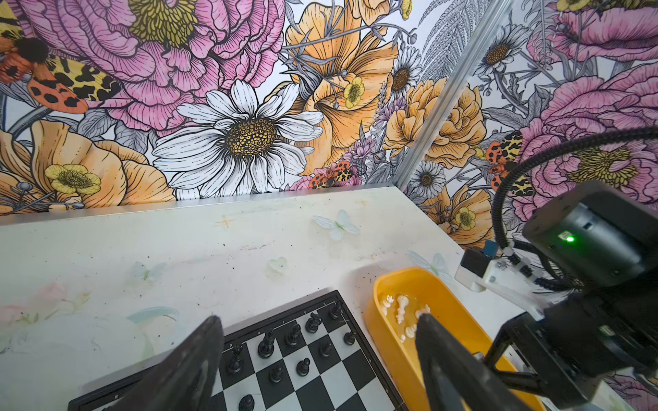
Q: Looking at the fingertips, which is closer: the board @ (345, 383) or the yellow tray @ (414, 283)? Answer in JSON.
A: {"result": "board"}
